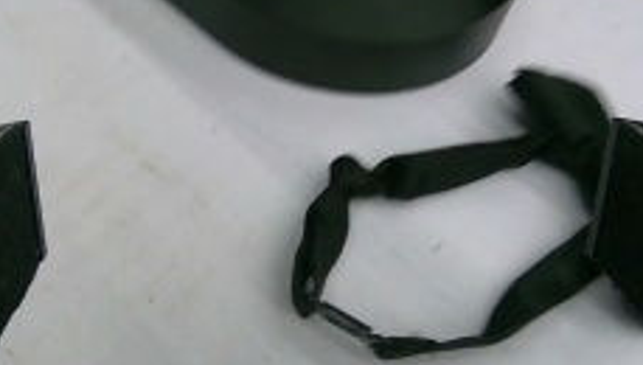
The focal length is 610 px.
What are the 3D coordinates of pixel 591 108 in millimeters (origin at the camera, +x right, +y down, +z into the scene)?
(98, -28, 235)

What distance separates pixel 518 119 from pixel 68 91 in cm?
17.5

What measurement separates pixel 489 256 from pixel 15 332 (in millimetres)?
150

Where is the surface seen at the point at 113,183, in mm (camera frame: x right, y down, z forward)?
(-71, 1, 203)

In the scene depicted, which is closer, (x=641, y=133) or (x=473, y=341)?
(x=641, y=133)

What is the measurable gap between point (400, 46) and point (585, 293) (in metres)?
0.102

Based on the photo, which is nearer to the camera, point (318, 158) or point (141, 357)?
point (141, 357)

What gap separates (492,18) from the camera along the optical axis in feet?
0.776

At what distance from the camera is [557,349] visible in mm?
199

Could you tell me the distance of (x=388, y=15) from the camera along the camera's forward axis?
268 millimetres

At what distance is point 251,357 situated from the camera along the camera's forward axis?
18.1cm

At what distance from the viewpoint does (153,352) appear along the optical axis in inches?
6.95

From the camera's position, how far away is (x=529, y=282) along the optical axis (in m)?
0.203

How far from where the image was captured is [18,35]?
23.1cm

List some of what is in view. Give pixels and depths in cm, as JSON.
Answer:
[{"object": "bow-like knot", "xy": [442, 167], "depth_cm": 21.5}]

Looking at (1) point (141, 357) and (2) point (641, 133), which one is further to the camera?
(1) point (141, 357)

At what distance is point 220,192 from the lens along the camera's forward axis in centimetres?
20.8

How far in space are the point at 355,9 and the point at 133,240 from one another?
0.142 meters
